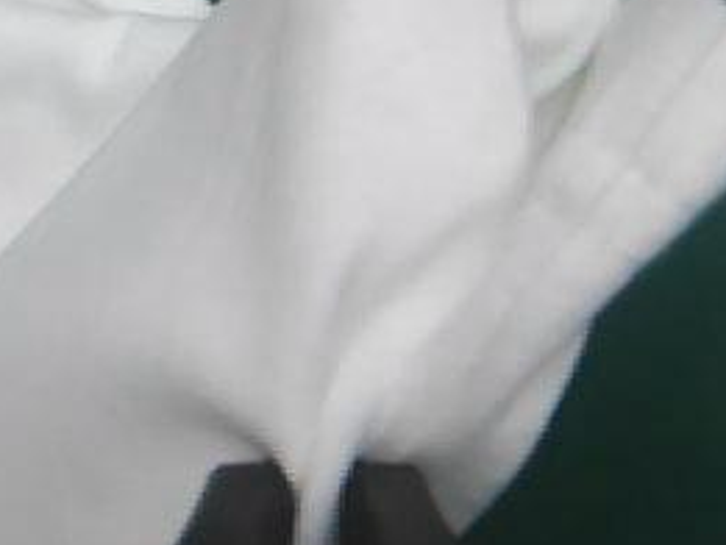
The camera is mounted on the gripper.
**Question:** distance point (354,437) and point (646,471)
(Unit: millimeters) Just the number.
**Answer:** 92

**Question:** When you look at this picture and think about how far things are from the camera, which would you say is nearer, point (107,57) or point (365,282)?
**Answer:** point (365,282)

**Question:** How far is point (566,454) to point (107,57) in millimeters? Just the number.
**Answer:** 99

**Question:** Judging from the image, how far is point (304,157) from point (591,343) in millimeters? Just the number.
**Answer:** 84

**Question:** What's the camera depth reading for point (354,437) in millimeters? Just the number.
**Answer:** 120

